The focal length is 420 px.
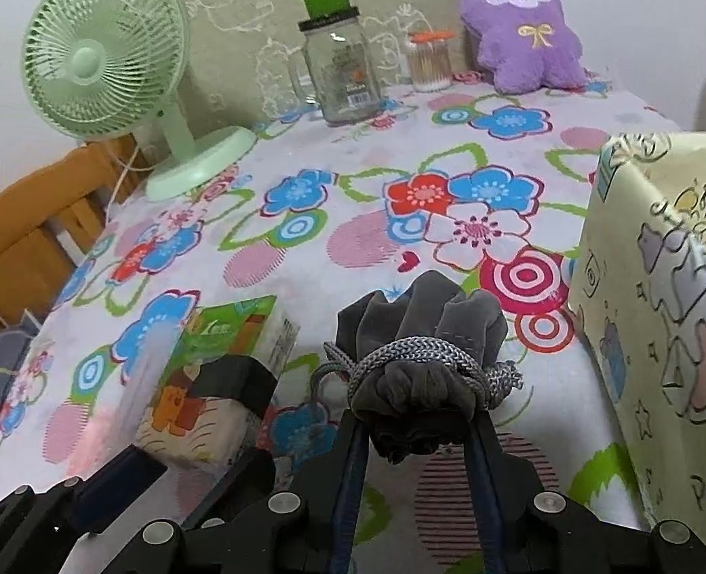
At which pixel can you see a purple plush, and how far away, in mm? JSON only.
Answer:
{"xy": [520, 27], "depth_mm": 395}

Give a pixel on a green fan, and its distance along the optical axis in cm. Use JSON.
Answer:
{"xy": [100, 64], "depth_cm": 33.2}

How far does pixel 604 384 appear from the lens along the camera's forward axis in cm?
15.4

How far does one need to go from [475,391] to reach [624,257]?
0.062m

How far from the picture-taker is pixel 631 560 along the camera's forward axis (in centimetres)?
5.2

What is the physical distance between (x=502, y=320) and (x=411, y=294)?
0.101ft

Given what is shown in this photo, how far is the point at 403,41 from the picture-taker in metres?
0.531

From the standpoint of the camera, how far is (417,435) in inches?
4.10

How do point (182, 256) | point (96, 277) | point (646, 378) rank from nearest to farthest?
1. point (646, 378)
2. point (182, 256)
3. point (96, 277)

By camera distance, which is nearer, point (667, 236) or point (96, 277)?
point (667, 236)

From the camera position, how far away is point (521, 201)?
26.8 cm

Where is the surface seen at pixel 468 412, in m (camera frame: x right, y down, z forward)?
(0.029, 0.033, 0.102)

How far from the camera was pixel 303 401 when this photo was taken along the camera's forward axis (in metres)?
0.200

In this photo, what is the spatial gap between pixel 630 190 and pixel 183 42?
44.5cm

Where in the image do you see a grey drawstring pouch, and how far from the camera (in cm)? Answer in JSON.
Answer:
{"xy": [418, 349], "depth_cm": 11.1}

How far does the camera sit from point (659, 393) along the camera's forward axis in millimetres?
88

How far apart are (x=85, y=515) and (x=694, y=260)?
196 millimetres

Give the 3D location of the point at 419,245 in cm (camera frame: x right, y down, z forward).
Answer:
(4.2, -2.6, 26.2)

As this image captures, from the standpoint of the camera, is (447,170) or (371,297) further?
(447,170)

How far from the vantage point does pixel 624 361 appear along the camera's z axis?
11.5cm
